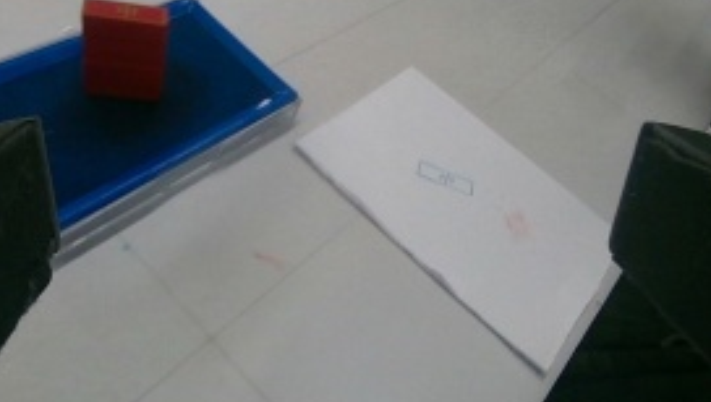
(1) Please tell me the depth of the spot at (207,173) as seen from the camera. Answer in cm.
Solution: Depth: 24.6cm.
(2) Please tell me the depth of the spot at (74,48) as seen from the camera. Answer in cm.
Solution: Depth: 24.1cm.
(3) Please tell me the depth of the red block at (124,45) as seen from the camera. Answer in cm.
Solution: Depth: 21.3cm.
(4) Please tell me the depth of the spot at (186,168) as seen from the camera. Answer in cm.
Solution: Depth: 23.5cm.
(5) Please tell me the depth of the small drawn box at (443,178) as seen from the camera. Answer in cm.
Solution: Depth: 29.4cm.
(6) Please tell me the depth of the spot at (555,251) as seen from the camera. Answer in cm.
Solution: Depth: 29.1cm.
